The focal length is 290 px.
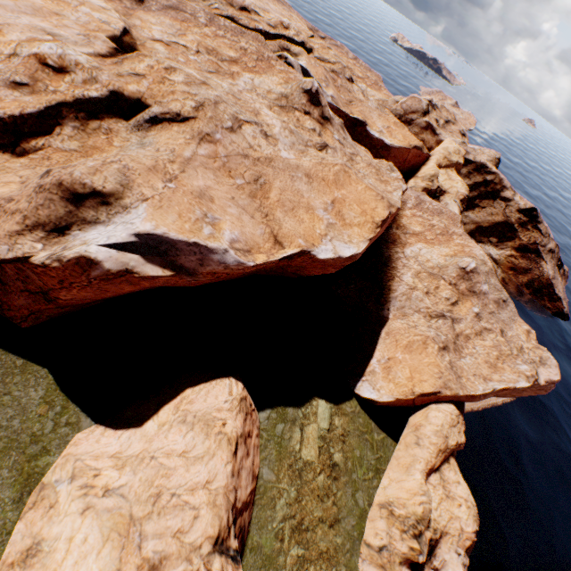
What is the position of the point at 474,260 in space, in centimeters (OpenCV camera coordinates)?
(2119, -276, 3206)

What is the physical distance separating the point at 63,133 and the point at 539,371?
4297cm

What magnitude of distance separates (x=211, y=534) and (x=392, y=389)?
57.4 feet

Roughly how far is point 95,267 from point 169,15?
109 ft

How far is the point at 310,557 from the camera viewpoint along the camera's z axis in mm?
16219

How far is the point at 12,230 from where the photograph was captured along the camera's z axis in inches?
467

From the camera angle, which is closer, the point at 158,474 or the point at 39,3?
the point at 158,474

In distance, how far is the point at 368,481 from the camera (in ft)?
69.7

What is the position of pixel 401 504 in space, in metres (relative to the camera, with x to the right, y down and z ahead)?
(7.82, 14.82, 19.31)

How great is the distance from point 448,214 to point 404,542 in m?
35.6

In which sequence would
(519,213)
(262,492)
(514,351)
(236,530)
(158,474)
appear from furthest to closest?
(519,213), (514,351), (262,492), (236,530), (158,474)

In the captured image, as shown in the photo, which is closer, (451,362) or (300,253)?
(300,253)

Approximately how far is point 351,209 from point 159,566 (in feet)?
73.6

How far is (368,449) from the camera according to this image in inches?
893

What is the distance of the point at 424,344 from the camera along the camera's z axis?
86.4ft

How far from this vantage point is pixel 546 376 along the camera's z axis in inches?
1101

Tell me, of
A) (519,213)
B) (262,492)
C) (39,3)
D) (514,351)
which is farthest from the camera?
(519,213)

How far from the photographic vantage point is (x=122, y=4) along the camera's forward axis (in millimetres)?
26938

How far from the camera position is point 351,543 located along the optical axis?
18141mm

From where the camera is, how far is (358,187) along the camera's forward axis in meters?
24.0

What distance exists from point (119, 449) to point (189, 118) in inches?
767

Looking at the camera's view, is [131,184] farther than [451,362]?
No

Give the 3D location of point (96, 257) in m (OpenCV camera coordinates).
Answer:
(-7.39, -1.10, 11.19)
